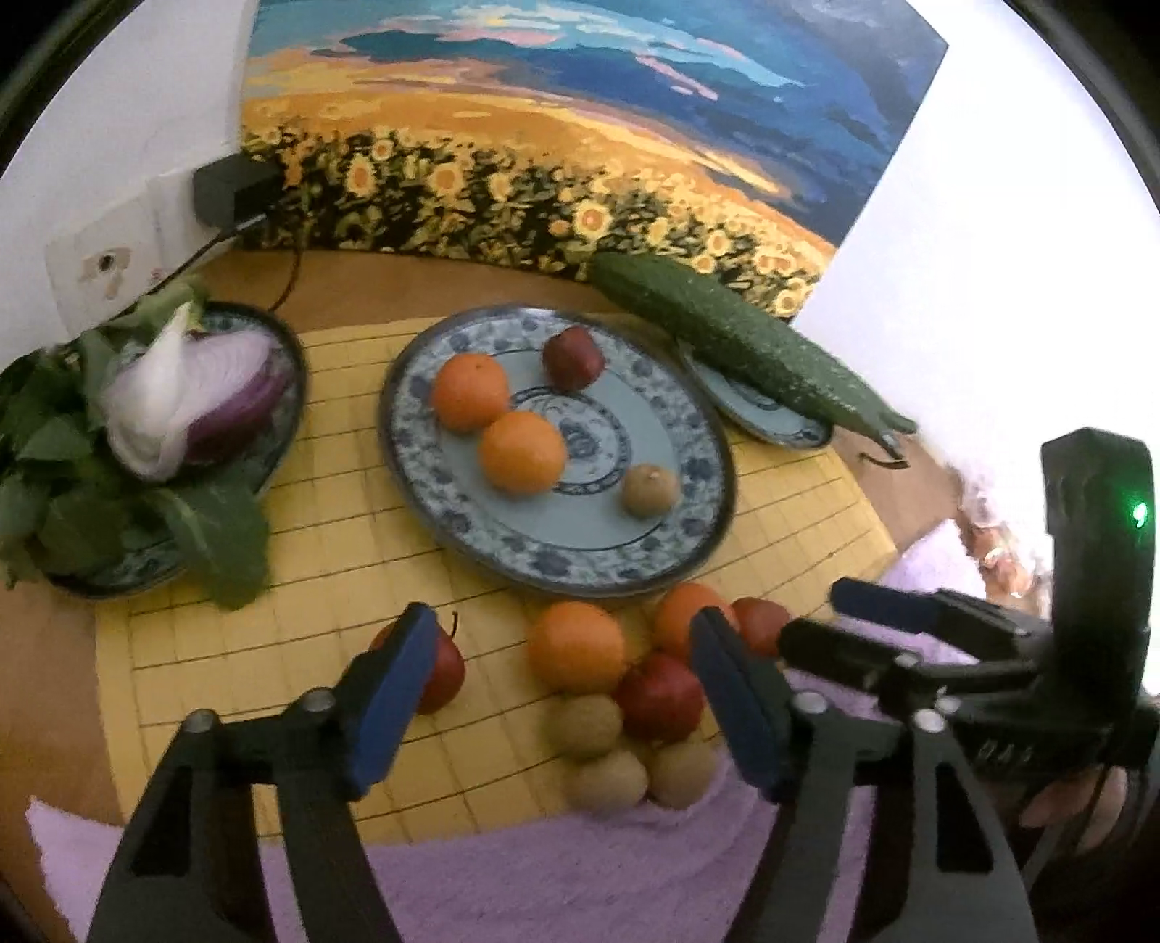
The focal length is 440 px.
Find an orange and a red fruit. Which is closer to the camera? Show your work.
Orange: at (469, 391), depth ≈ 17.5 cm
Red fruit: at (658, 696), depth ≈ 13.3 cm
Comparison: 13.3 < 17.5
Closer to the camera: red fruit
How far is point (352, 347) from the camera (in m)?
0.214
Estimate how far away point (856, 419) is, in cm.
27.3
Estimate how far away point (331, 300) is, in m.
0.238
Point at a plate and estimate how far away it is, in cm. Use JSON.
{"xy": [565, 542], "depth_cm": 18.0}
